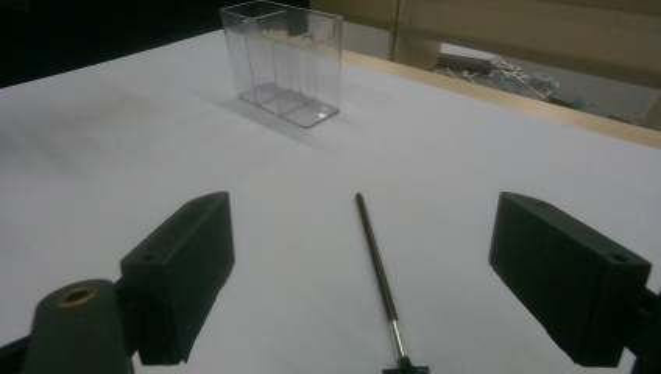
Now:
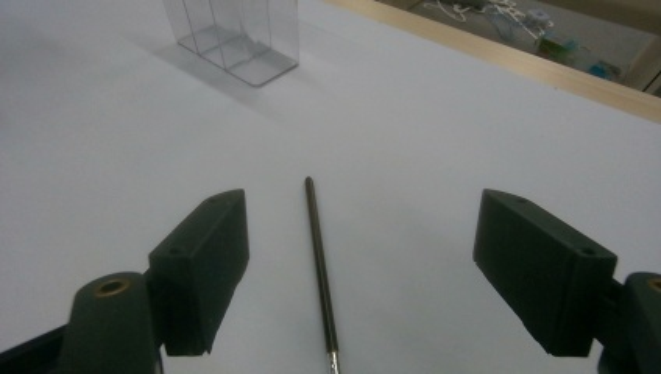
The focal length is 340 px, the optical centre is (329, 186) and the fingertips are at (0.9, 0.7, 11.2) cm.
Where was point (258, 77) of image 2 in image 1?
[307, 120]
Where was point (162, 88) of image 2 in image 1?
[229, 130]
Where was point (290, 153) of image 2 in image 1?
[340, 177]
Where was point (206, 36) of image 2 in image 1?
[261, 91]
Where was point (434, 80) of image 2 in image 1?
[458, 119]
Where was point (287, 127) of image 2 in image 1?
[335, 157]
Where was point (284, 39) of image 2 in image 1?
[327, 92]
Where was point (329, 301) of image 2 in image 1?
[387, 286]
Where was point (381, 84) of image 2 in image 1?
[413, 124]
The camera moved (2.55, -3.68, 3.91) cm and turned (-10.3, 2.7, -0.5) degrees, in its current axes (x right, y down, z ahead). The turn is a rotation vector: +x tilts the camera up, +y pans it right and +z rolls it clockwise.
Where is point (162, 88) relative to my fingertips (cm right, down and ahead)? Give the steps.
Match in image 1: (229, 130)
Lens distortion: small
Without the rotation = (229, 130) rotated by (10.3, -2.7, 0.5) degrees = (207, 62)
Disparity in x = 207 - 162 = 45 px
Pixels from centre = 207 - 329 = -122 px
Depth = (focal length · move right - pixels from centre · move ahead) / disparity = (340 · 2.55 - (-122) · 3.91) / 45 = (867 - (-477.02)) / 45 = 1344.02 / 45 = 29.9 cm
Right of the camera ≈ -14.8 cm
Down from the camera ≈ -8.7 cm
Offset = (right, down, depth) - fingertips = (-14.8, -8.7, 29.9) - (0.9, 0.7, 11.2) = (-15.7, -9.4, 18.7) cm
If I closed now, would that point be between the fingertips? no
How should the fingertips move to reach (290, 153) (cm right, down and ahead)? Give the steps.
Match in image 1: (340, 177)
Lens distortion: small
Without the rotation = (340, 177) rotated by (10.3, -2.7, 0.5) degrees = (324, 115)
Disparity in y = 115 - 153 = -38 px
Pixels from centre = 115 - 186 = -71 px
Depth = (focal length · move down - pixels from centre · move ahead) / disparity = (340 · (-3.68) - (-71) · 3.91) / (-38) = (-1251.2 - (-277.61)) / (-38) = -973.59 / (-38) = 25.6 cm
Right of the camera = (x - centre x) · depth / focal length = (290 - 329) · 25.6 / 340 = -2.9 cm
Down from the camera = (y - centre y) · depth / focal length = (153 - 186) · 25.6 / 340 = -2.5 cm
Offset = (right, down, depth) - fingertips = (-2.9, -2.5, 25.6) - (0.9, 0.7, 11.2) = (-3.8, -3.2, 14.4) cm
If I closed now, would that point be between the fingertips? no
